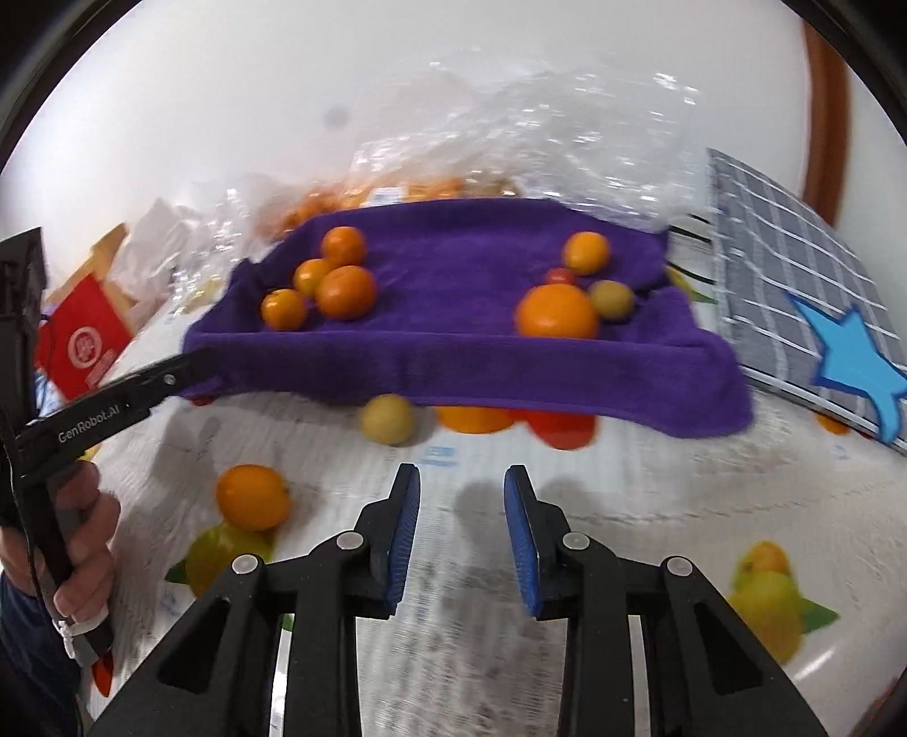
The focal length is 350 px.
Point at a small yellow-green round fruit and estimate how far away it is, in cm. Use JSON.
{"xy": [385, 420], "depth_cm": 15.7}
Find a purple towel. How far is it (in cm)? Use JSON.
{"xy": [452, 267], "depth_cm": 27.1}
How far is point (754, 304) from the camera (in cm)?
18.5
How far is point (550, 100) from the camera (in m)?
0.263
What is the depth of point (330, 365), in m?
0.175
